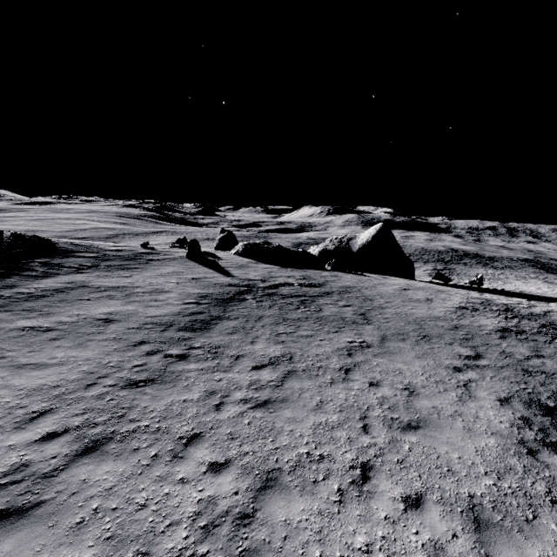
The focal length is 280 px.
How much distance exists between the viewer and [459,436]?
7.48m

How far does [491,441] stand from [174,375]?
30.8 ft

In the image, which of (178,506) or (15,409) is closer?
(178,506)

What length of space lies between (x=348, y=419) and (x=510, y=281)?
61809mm

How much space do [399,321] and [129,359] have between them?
13273 mm

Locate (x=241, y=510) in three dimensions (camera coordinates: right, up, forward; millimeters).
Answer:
(-700, -4392, 5273)

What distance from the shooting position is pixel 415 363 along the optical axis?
1120 cm

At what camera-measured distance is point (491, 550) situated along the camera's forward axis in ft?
16.0

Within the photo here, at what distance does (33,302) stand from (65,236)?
67305mm

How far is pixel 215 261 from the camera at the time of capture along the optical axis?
26406mm

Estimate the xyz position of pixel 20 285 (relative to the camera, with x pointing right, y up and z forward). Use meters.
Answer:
(-15.23, -0.44, 16.44)

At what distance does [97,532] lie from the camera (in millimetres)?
4777

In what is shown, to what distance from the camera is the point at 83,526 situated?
484 cm

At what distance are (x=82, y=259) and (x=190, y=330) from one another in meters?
15.5

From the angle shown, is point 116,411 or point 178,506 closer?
point 178,506

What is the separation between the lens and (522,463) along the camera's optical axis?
675 cm

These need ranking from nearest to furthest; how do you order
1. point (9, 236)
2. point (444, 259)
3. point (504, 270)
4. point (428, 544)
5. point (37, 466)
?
point (428, 544)
point (37, 466)
point (9, 236)
point (504, 270)
point (444, 259)

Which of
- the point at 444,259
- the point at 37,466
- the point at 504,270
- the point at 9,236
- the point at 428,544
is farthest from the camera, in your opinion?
the point at 444,259

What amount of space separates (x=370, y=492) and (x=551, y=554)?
3033 mm

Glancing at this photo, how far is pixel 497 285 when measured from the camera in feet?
162

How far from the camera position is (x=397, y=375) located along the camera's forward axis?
1023 cm

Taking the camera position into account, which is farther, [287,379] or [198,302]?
[198,302]

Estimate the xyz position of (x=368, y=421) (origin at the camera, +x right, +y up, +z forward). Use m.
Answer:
(2.53, -4.01, 7.81)
